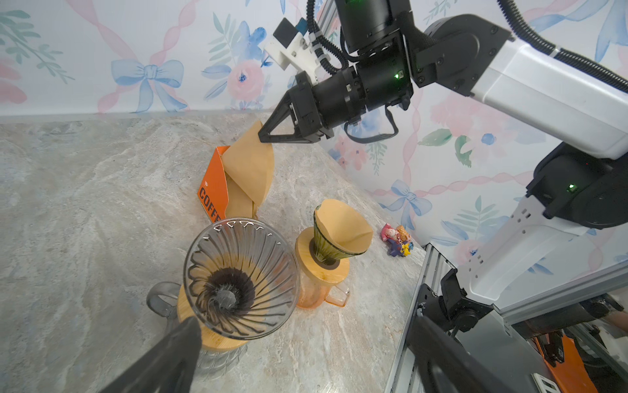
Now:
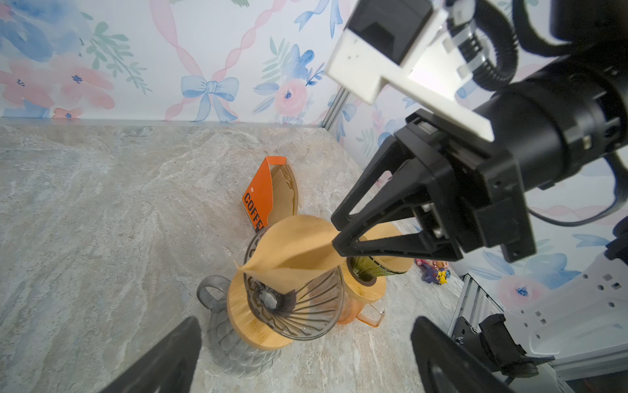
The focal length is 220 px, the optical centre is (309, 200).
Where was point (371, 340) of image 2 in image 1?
[341, 318]
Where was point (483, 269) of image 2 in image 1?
[442, 237]
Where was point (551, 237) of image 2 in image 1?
[497, 203]
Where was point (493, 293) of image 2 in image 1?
[452, 258]
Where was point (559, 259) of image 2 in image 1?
[503, 221]
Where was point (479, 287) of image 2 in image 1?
[439, 254]
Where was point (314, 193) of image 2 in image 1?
[278, 180]
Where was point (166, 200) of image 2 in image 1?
[105, 205]
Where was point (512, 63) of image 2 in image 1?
moved
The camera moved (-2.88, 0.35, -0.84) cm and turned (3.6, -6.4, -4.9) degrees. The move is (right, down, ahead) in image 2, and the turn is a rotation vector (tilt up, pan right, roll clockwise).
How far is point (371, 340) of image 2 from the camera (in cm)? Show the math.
In image 1: (341, 318)
Lens distortion: small, but non-square pixels can throw off triangulation
Depth by eye: about 41.0 cm
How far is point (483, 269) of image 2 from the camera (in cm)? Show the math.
In image 1: (442, 237)
Lens distortion: small
Without the rotation = (442, 237) rotated by (-3.6, 6.4, 4.9) degrees = (476, 268)
Parallax in x = 476 - 483 = -7 px, too small to triangulate
Depth by eye: about 68.7 cm
